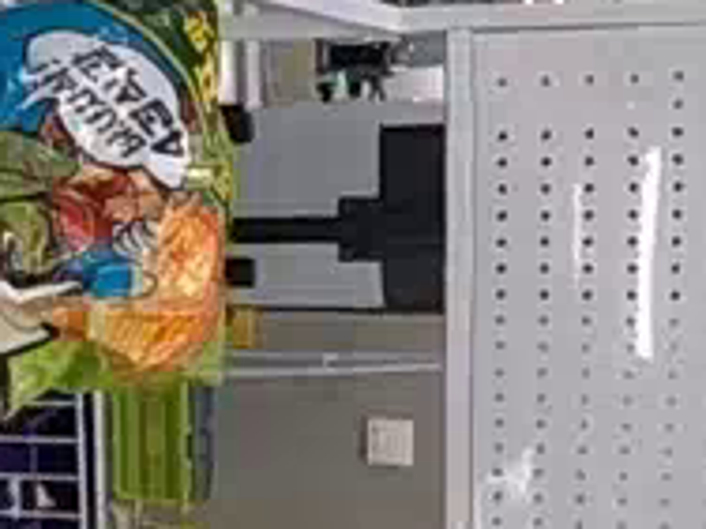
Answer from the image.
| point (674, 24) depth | 0.49 meters |
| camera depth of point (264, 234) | 1.44 meters |
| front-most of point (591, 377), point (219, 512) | point (591, 377) |
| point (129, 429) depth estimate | 1.88 meters |
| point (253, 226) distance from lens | 1.44 meters |
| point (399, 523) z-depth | 2.24 meters |
